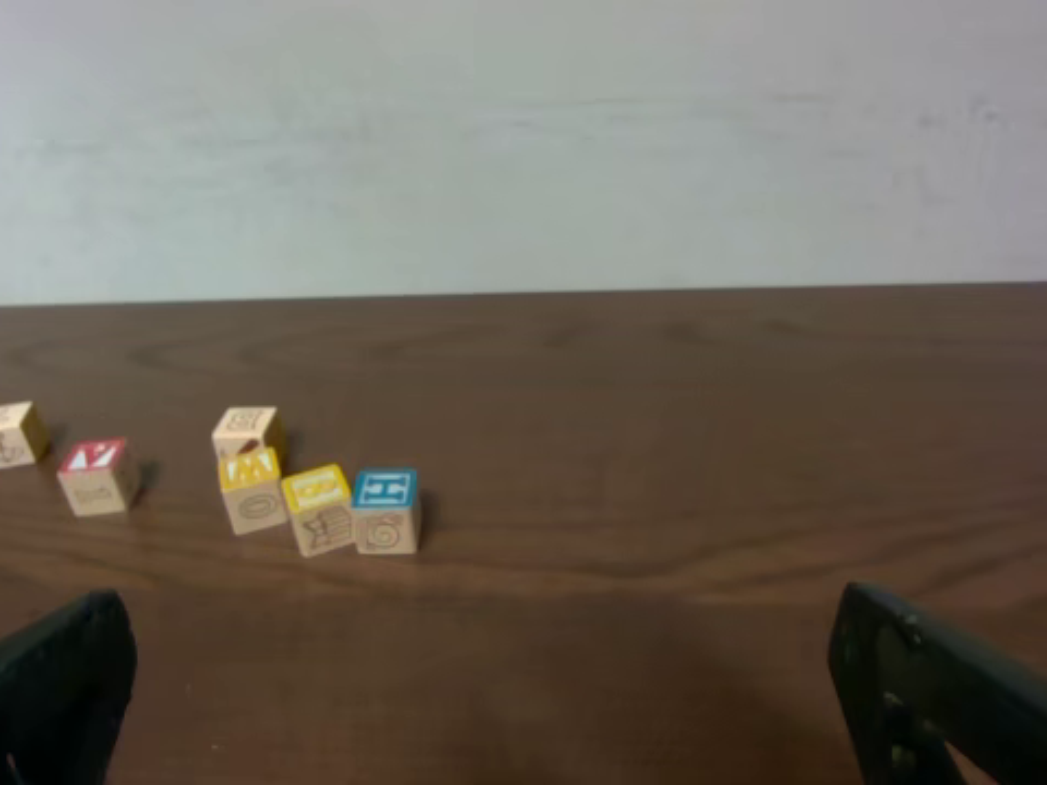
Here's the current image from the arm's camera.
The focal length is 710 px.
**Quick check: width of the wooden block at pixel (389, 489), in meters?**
Around 0.03 meters, I'd say.

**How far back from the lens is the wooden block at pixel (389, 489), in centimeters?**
Roughly 34 centimeters.

